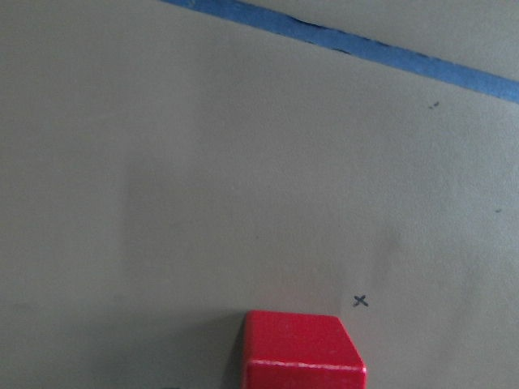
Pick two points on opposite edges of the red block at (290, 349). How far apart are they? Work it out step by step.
True size ≈ 4.9 cm
Edge pixels: (244, 349), (356, 349)
Size in pixels = 356 - 244 = 112 px
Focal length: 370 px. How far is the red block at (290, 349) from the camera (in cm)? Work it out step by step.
Distance = focal length × true size / size in pixels = 370 × 4.9 / 112 = 16.2 cm
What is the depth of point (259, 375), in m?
0.146
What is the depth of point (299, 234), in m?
0.194
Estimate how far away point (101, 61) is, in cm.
18.3
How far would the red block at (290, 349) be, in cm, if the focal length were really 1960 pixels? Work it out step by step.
Distance = focal length × true size / size in pixels = 1960 × 4.9 / 112 = 85.8 cm
